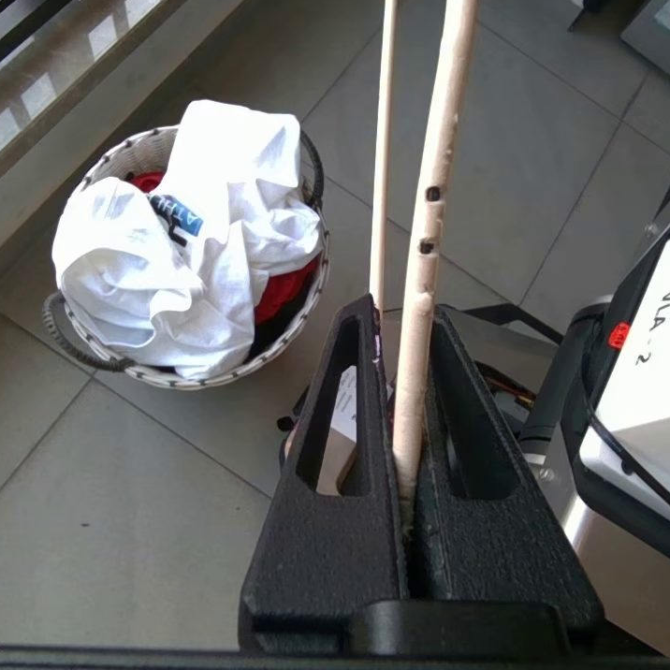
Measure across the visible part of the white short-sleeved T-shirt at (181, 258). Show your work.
True size: about 33.6 cm
Endpoints: (88, 330), (299, 170)
Size in pixels = sqrt((299 - 88)^2 + (330 - 170)^2) = 265 px
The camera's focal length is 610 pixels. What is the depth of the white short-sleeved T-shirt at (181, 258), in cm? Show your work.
Depth = focal length * true size / size in pixels = 610 * 33.6 / 265 = 77.3 cm
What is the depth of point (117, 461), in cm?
102.7
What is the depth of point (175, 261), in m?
0.727
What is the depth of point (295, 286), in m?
0.817
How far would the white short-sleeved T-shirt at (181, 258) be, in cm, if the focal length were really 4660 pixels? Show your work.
Depth = focal length * true size / size in pixels = 4660 * 33.6 / 265 = 590.9 cm
